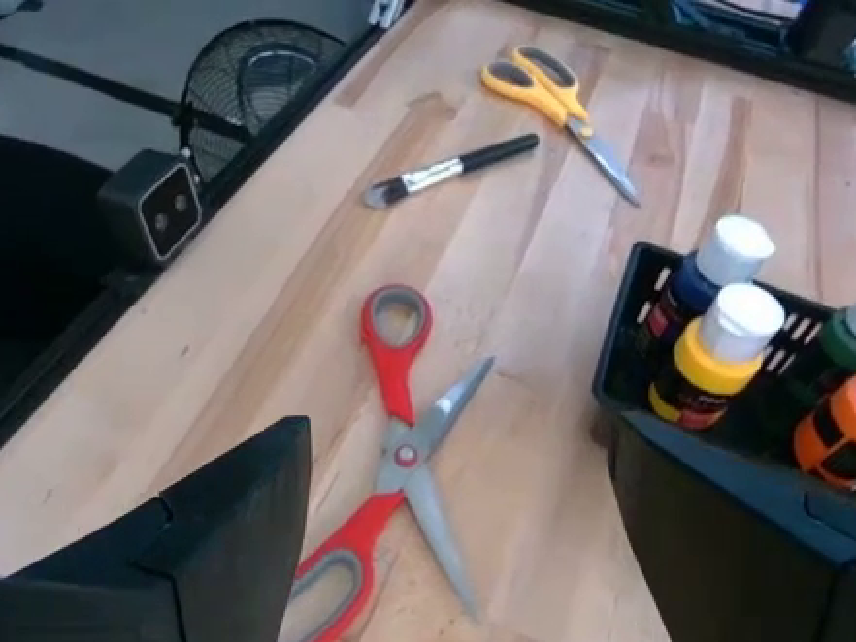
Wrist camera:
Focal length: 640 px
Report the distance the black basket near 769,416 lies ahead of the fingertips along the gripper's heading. 0.192 m
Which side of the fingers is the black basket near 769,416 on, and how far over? right by 0.170 m
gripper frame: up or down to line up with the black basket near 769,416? down
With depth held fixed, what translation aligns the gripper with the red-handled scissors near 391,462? left by 0.022 m, down by 0.102 m
